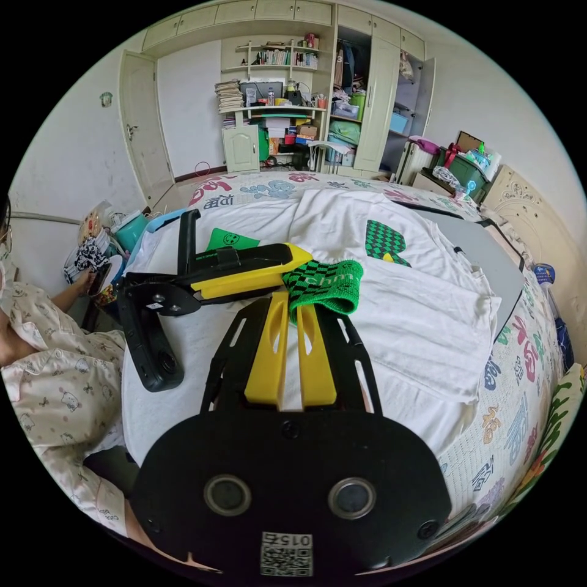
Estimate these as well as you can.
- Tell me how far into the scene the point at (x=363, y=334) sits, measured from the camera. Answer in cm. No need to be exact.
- Roughly 25 cm
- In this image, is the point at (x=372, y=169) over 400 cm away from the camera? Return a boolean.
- False
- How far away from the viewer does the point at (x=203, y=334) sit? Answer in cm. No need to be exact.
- Roughly 25 cm
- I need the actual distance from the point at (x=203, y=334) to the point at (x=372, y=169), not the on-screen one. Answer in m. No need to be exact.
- Roughly 3.62 m
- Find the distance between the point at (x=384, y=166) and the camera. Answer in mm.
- Roughly 2469 mm
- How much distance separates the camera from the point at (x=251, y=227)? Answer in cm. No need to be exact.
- Roughly 42 cm
